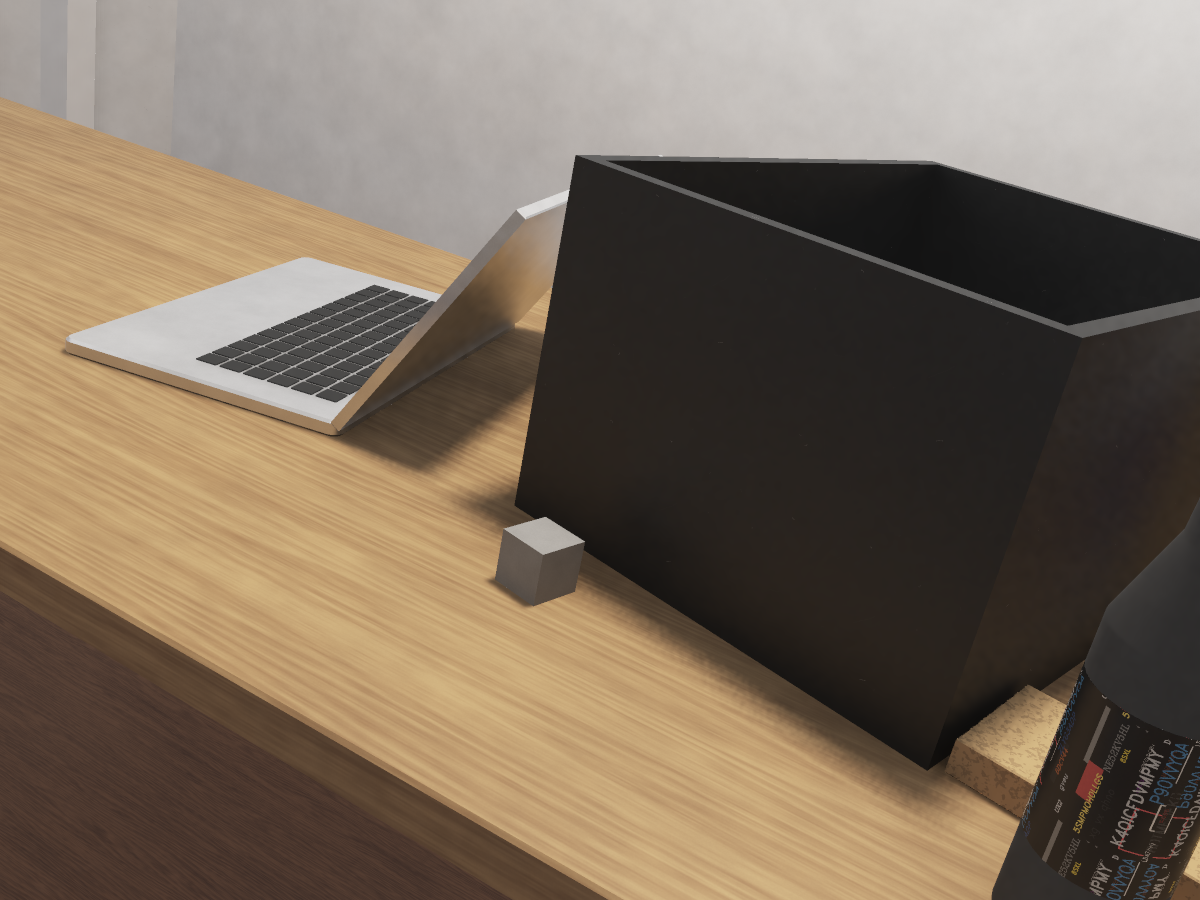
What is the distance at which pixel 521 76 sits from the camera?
158.5cm

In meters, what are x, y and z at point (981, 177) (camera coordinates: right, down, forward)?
(0.290, -0.207, 0.910)

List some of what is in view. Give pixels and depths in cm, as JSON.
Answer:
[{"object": "laptop", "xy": [332, 329], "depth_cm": 94.9}]

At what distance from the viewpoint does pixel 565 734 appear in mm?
547

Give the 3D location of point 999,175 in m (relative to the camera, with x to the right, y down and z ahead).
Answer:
(0.440, -0.302, 1.319)

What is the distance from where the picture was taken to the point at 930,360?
21.13 inches

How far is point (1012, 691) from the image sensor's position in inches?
24.50

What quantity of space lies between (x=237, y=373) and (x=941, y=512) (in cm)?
50.5

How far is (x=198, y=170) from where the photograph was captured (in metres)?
1.403

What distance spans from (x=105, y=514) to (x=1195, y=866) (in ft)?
1.832

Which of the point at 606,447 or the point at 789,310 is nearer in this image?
the point at 789,310

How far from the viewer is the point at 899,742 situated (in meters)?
0.581

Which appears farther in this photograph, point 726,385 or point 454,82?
point 454,82

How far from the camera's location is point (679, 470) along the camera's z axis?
0.651m

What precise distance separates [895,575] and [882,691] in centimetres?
6.0

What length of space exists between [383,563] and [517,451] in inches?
7.60

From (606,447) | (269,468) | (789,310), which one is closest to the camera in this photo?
(789,310)

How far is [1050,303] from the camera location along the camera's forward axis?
889 millimetres
